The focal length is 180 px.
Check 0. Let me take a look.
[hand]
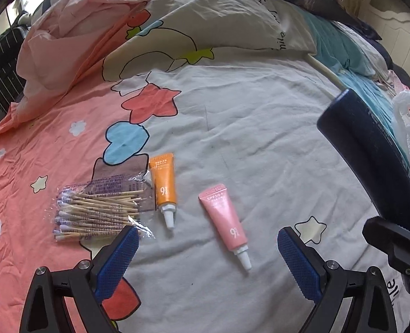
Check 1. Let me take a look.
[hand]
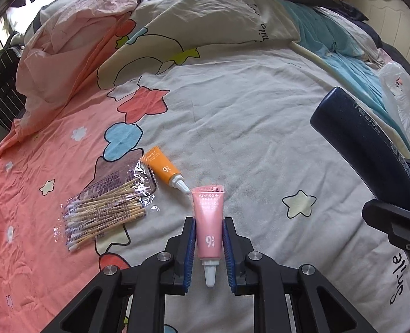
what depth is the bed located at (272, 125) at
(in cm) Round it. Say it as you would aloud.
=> Nineteen centimetres
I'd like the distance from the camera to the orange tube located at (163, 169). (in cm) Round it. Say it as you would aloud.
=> Sixteen centimetres
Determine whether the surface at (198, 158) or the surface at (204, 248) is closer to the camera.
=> The surface at (204, 248)
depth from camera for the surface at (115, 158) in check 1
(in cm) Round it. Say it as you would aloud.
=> Nineteen centimetres
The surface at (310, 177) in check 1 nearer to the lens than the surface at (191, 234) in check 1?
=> No
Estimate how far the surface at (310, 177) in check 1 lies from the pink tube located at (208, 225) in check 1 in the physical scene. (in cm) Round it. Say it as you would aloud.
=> Eleven centimetres
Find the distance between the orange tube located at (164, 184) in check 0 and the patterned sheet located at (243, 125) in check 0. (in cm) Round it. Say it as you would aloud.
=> Eleven centimetres
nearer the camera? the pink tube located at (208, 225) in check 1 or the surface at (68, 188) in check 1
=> The pink tube located at (208, 225) in check 1
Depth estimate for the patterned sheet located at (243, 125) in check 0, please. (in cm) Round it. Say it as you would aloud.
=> Nineteen centimetres
